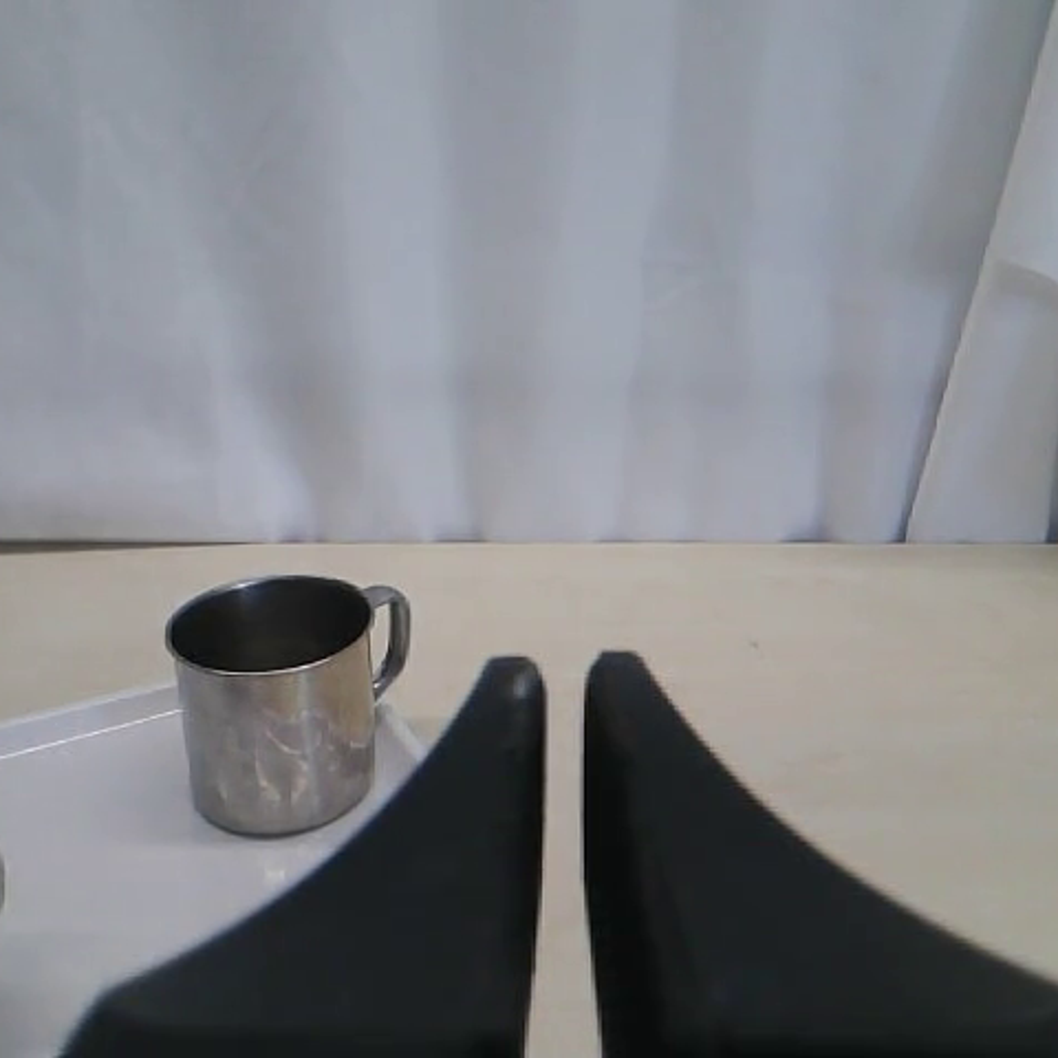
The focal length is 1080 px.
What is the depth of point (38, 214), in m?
0.614
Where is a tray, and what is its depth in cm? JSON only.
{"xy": [122, 880], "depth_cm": 41.8}
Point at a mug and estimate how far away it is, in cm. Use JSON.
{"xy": [278, 693], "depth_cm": 41.6}
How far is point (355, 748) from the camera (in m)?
0.455
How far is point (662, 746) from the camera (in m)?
0.093
